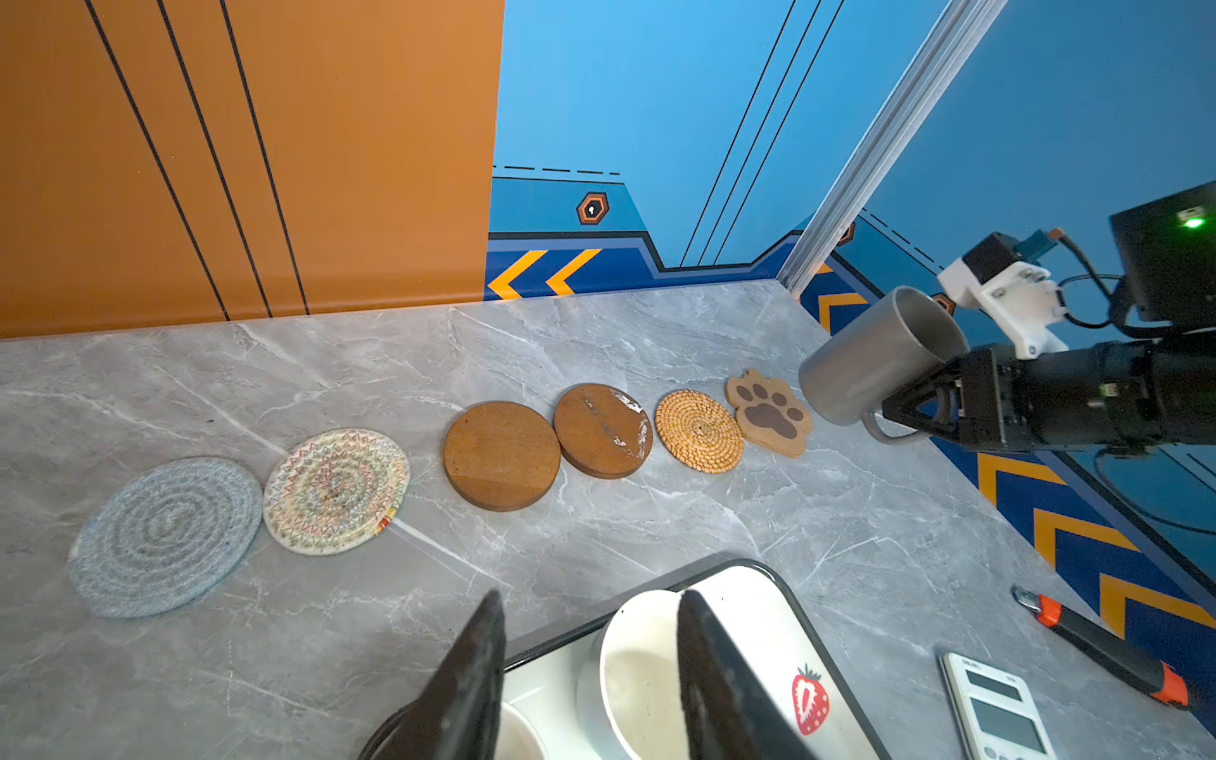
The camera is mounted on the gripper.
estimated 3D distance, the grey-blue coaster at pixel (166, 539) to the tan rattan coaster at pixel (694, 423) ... 47.0 centimeters
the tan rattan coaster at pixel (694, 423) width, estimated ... 10.9 centimeters
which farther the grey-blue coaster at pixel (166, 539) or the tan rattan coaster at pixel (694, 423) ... the tan rattan coaster
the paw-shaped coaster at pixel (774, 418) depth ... 53.8 centimeters
